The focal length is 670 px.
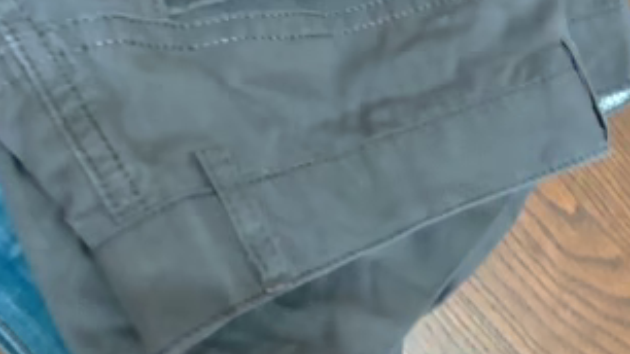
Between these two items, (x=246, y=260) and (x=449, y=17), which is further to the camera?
(x=449, y=17)

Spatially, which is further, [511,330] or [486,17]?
[511,330]

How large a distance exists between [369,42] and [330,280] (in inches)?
3.33

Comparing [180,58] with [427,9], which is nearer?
[180,58]

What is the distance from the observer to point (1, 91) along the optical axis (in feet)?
0.634

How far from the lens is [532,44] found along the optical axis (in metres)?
0.253

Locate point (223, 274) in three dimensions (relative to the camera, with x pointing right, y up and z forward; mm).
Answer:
(-26, -28, 196)

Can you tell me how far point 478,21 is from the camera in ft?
0.819

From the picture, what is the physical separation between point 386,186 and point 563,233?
151 mm

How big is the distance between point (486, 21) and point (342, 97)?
0.068m

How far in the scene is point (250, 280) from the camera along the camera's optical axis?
0.197 metres

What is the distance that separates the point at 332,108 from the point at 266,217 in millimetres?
45

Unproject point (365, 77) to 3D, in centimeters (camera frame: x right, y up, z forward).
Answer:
(1.8, 3.5, 23.3)

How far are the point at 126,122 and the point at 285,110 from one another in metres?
0.050

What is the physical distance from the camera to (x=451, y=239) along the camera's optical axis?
0.780 feet

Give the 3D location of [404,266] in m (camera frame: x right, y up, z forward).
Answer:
(0.031, -0.031, 0.229)

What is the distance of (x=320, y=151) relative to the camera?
0.220 m

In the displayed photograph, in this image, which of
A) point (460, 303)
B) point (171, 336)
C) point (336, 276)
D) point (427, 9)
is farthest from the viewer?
point (460, 303)

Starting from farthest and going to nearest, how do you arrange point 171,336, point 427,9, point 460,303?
point 460,303 > point 427,9 > point 171,336

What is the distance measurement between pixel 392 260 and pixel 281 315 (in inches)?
1.73

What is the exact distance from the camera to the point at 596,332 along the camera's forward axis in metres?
0.329

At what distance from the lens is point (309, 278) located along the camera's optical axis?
20.4 cm

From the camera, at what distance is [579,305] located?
0.329 meters
